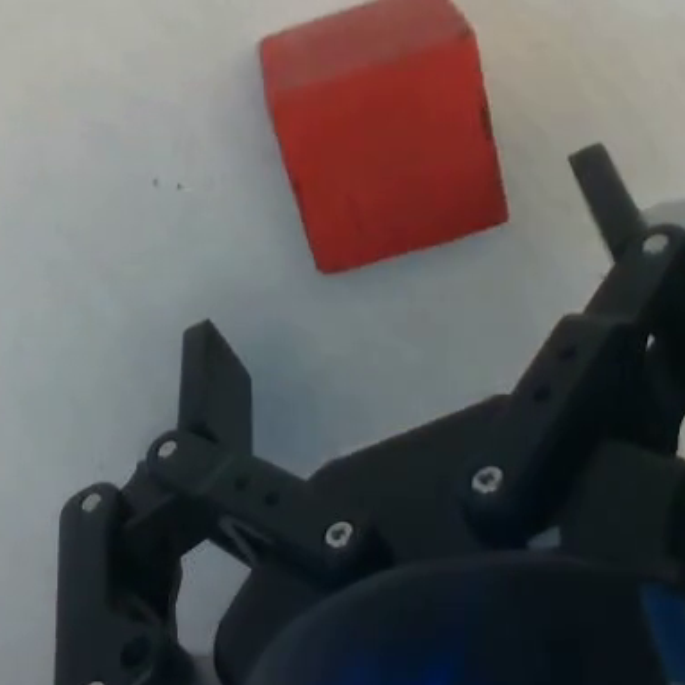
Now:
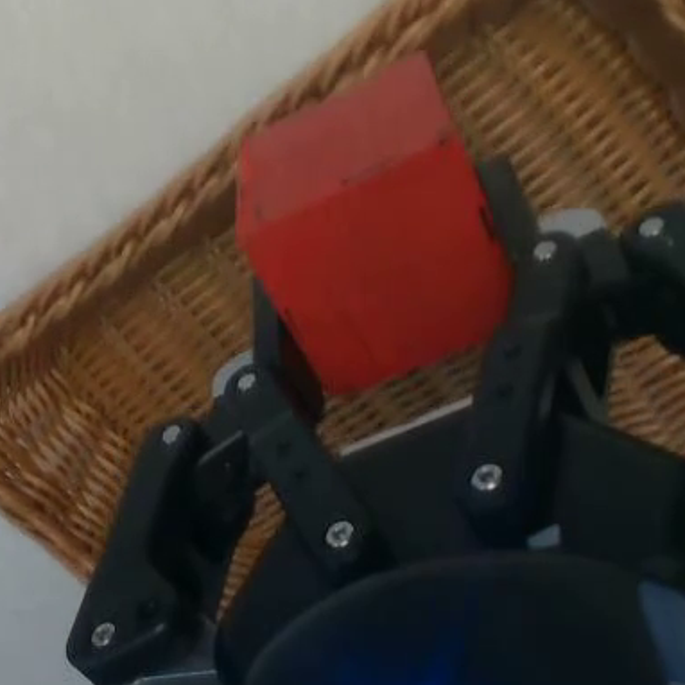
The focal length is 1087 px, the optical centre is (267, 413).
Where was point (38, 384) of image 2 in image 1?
out of view
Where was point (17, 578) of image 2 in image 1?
out of view
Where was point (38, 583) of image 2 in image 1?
out of view
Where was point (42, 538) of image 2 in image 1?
out of view
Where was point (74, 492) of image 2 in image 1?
out of view
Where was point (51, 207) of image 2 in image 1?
out of view
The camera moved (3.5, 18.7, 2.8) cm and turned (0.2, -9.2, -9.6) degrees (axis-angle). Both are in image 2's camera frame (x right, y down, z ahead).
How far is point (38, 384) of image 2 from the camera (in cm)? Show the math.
Match in image 1: out of view, so can't triangulate
Depth ≈ 42.9 cm
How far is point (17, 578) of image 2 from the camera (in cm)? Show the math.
Match in image 1: out of view, so can't triangulate
Depth ≈ 52.8 cm
